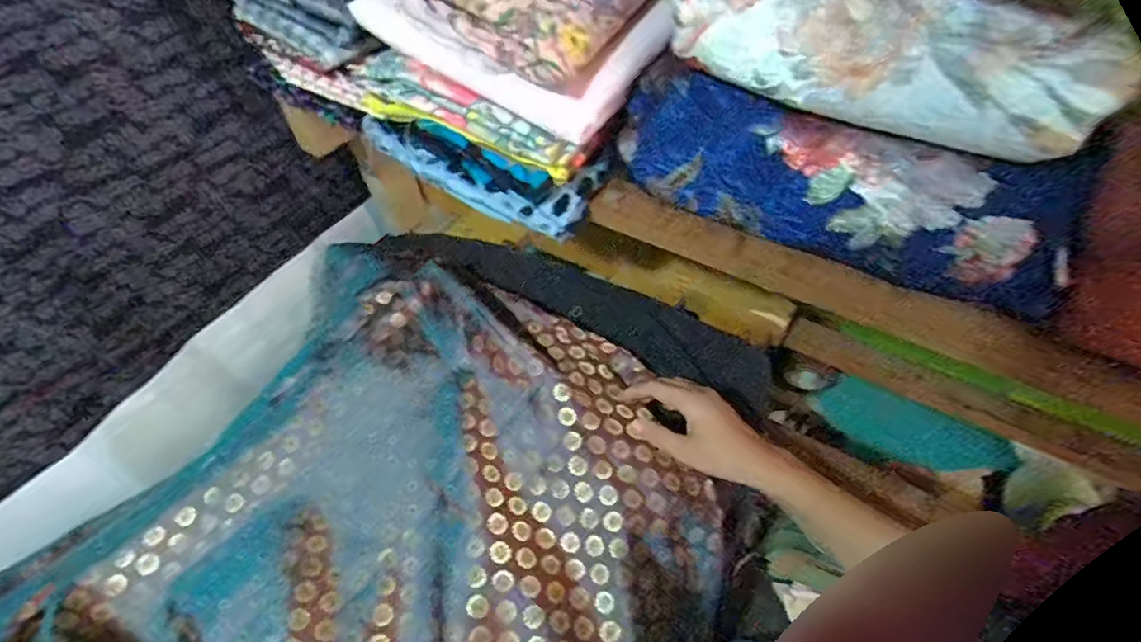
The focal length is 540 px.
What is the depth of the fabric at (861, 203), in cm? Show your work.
Edge pixels: (625, 117), (1077, 239)
Real size ~ 30.8 cm
Size in the image = sqrt((1077 - 625)**2 + (239 - 117)**2) = 468 px
Depth = focal length * real size / size in the image = 540 * 30.8 / 468 = 35.5 cm
